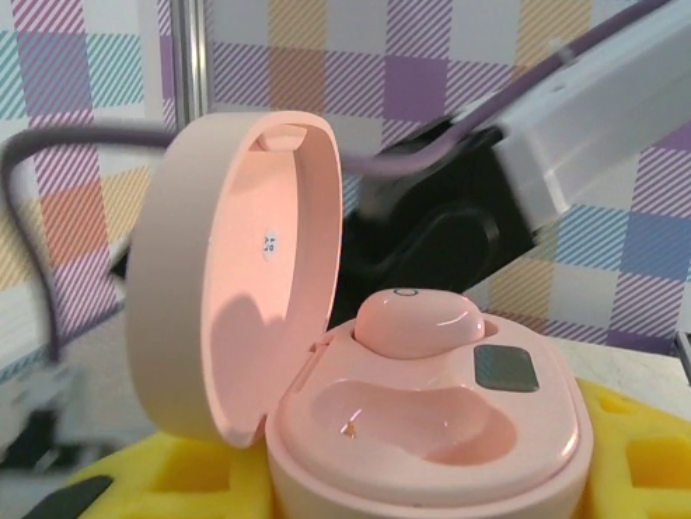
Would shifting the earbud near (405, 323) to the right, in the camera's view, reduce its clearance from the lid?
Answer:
no
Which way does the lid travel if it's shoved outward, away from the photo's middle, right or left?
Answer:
left
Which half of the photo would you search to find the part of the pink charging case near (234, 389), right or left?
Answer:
left
